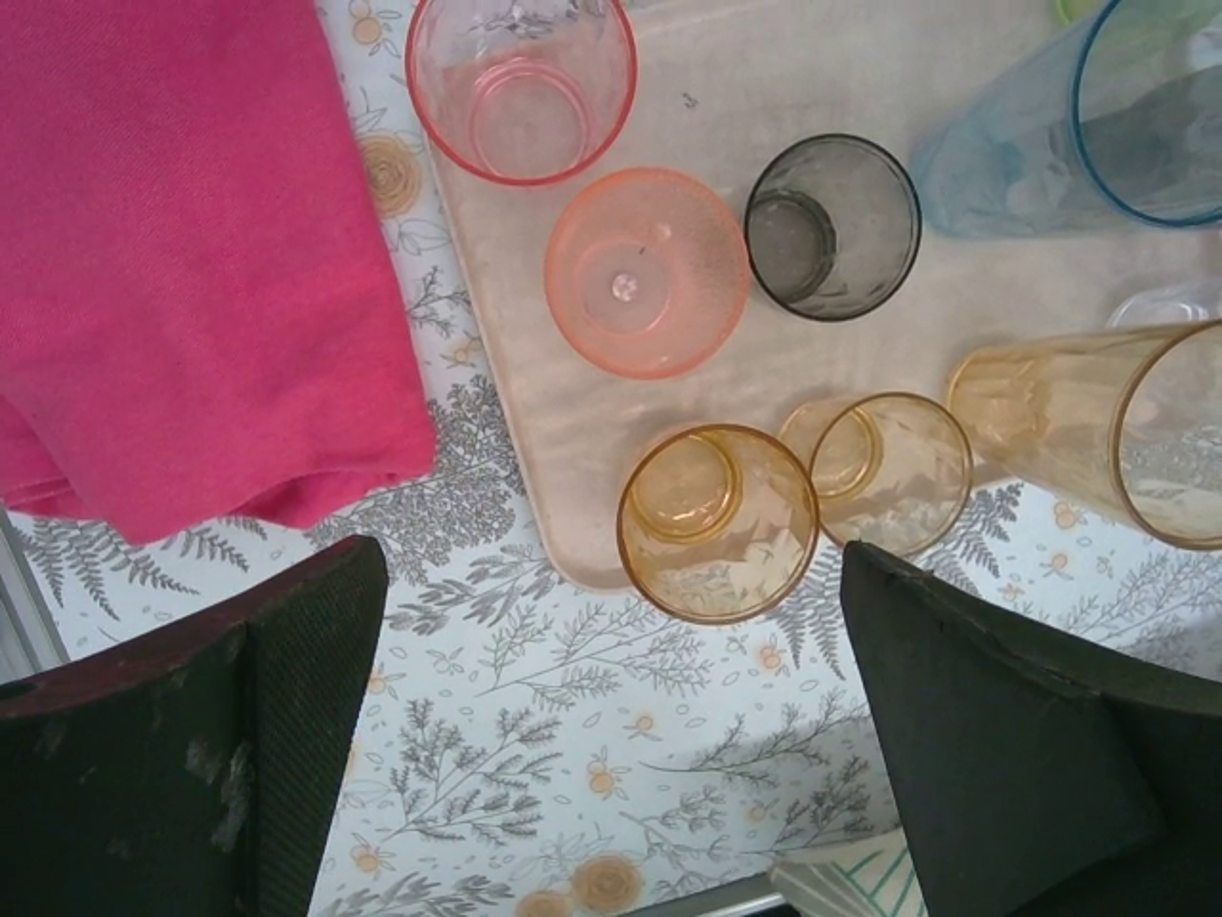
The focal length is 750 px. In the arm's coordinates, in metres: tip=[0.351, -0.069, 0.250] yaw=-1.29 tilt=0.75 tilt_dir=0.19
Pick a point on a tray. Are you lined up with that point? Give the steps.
Tray: at (745, 77)
Where the gripper would land if lowered vertically: (580, 439)
Gap right in the picture ≈ 0.082 m
Gap up in the picture ≈ 0.176 m
Picture right, in the arm's axes = (cos(yaw), sin(yaw)) = (cos(-1.29), sin(-1.29)) = (0.277, -0.961)
Picture up, in the arm's axes = (-sin(yaw), cos(yaw)) = (0.961, 0.277)
Move = gap right × picture right + gap up × picture up = 0.082 × (0.277, -0.961) + 0.176 × (0.961, 0.277) = (0.192, -0.030) m
New position = tip + move = (0.351, -0.069) + (0.192, -0.030) = (0.543, -0.099) m
Distance to move = √(0.192² + (-0.030)²) = 0.194 m
Lined up (within 0.02 m)? 0.194 ≥ 0.02, so no
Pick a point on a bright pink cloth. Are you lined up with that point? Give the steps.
Bright pink cloth: at (210, 362)
Where the gripper would land if lowered vertically: (580, 439)
Gap right in the picture ≈ -0.158 m
Gap up in the picture ≈ 0.040 m
Picture right, in the arm's axes = (cos(yaw), sin(yaw)) = (cos(-1.29), sin(-1.29)) = (0.277, -0.961)
Picture up, in the arm's axes = (-sin(yaw), cos(yaw)) = (0.961, 0.277)
Move = gap right × picture right + gap up × picture up = -0.158 × (0.277, -0.961) + 0.040 × (0.961, 0.277) = (-0.005, 0.163) m
New position = tip + move = (0.351, -0.069) + (-0.005, 0.163) = (0.346, 0.094) m
Distance to move = √((-0.005)² + 0.163²) = 0.163 m
Lined up (within 0.02 m)? 0.163 ≥ 0.02, so no
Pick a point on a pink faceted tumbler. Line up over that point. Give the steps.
Pink faceted tumbler: at (520, 85)
Where the gripper would land if lowered vertically: (580, 439)
Gap right in the picture ≈ -0.027 m
Gap up in the picture ≈ 0.170 m
Picture right, in the arm's axes = (cos(yaw), sin(yaw)) = (cos(-1.29), sin(-1.29)) = (0.277, -0.961)
Picture up, in the arm's axes = (-sin(yaw), cos(yaw)) = (0.961, 0.277)
Move = gap right × picture right + gap up × picture up = -0.027 × (0.277, -0.961) + 0.170 × (0.961, 0.277) = (0.156, 0.073) m
New position = tip + move = (0.351, -0.069) + (0.156, 0.073) = (0.507, 0.004) m
Distance to move = √(0.156² + 0.073²) = 0.172 m
Lined up before moving (within 0.02 m)? 0.172 ≥ 0.02, so no
